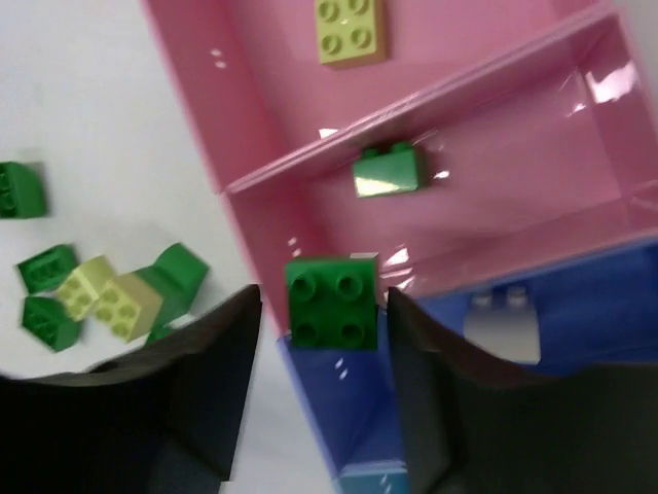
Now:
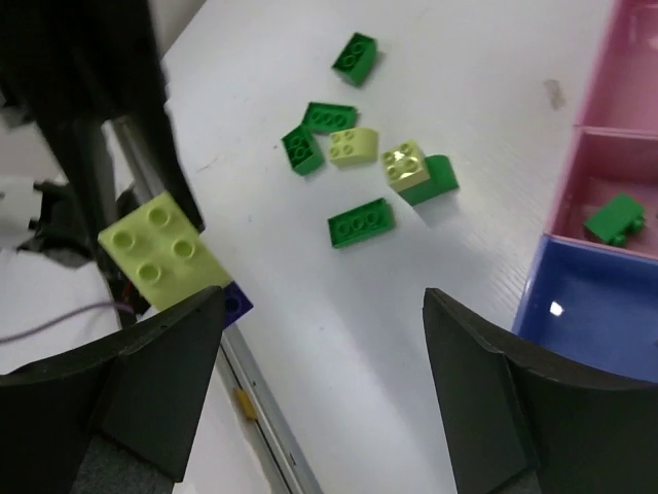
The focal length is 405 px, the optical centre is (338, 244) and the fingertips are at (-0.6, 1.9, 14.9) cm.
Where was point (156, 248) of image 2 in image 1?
out of view
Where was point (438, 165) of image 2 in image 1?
[173, 263]
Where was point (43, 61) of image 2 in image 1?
out of view
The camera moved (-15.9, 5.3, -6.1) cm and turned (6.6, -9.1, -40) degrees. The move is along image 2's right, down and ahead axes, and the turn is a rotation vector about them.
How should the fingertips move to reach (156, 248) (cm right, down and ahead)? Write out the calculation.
Match in image 1: out of view, so can't triangulate
Depth ≈ 16.2 cm
Right of the camera = (x − centre x) × depth / focal length = (156 − 338) × 16.2 / 405 = -7.3 cm
Down from the camera = (y − centre y) × depth / focal length = (248 − 244) × 16.2 / 405 = 0.2 cm
Offset = (right, down, depth) − fingertips = (-7.3, 0.2, 16.2) − (-0.6, 1.9, 14.9) = (-6.7, -1.7, 1.3) cm
Between the fingers? no
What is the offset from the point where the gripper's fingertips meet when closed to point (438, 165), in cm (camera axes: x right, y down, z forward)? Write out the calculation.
Match in image 1: (173, 263)
Lens distortion: small
Without the rotation = (173, 263) rotated by (-6.6, 9.1, 40) degrees = (249, 220)
Shift in x = 249 − 438 = -189 px
Pixels from centre = 249 − 338 = -89 px
Depth = (focal length × move right − pixels from centre × move ahead) / shift = (405 × (-15.9) − (-89) × (-6.1)) / (-189) = (-6439.5 − 542.9) / (-189) = -6982.4 / (-189) = 36.9 cm
Right of the camera = (x − centre x) × depth / focal length = (438 − 338) × 36.9 / 405 = 9.1 cm
Down from the camera = (y − centre y) × depth / focal length = (165 − 244) × 36.9 / 405 = -7.2 cm
Offset = (right, down, depth) − fingertips = (9.1, -7.2, 36.9) − (-0.6, 1.9, 14.9) = (9.7, -9.1, 22.0) cm
Between the fingers? no
